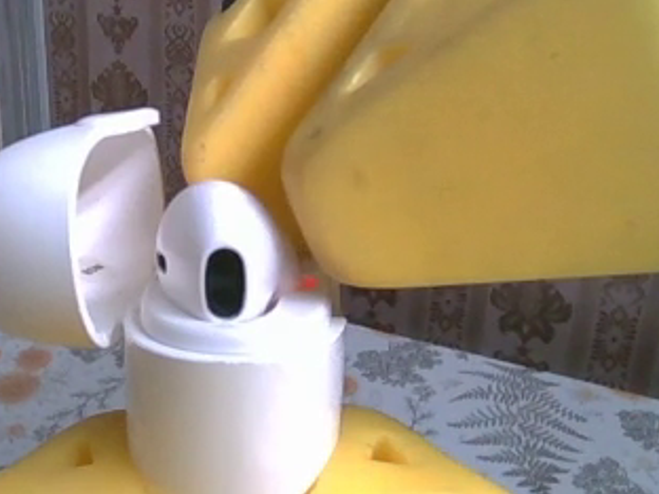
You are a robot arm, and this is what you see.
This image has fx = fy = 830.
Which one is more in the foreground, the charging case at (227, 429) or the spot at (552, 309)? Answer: charging case at (227, 429)
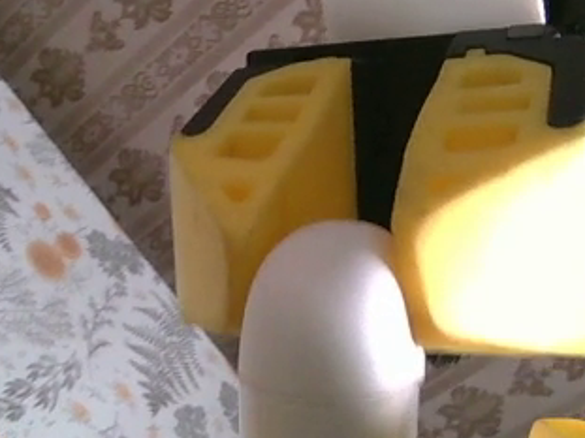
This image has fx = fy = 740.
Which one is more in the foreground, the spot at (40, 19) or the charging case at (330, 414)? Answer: charging case at (330, 414)
